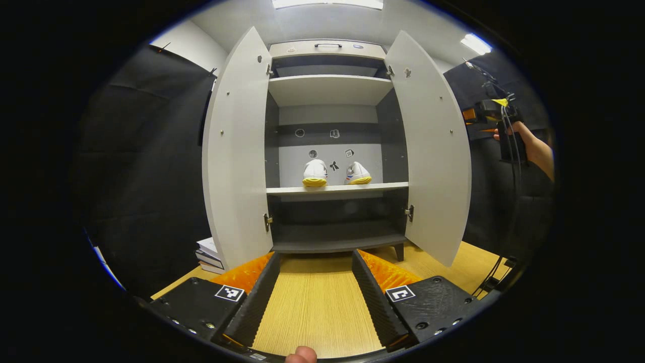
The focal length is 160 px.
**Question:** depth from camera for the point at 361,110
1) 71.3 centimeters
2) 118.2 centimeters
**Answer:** 1)

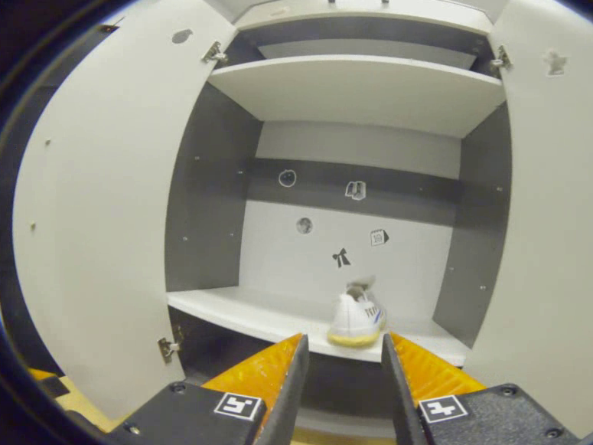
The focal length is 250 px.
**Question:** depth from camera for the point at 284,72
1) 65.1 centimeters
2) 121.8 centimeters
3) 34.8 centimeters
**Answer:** 3)

